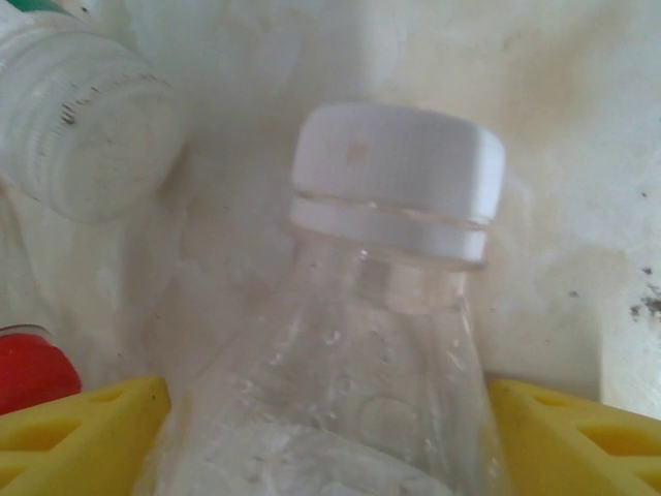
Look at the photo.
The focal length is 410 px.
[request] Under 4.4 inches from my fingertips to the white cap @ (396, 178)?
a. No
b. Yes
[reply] b
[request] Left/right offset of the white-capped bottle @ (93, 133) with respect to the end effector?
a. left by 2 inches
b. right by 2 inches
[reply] a
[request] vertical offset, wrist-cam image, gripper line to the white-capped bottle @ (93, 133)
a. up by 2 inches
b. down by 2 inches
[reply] a
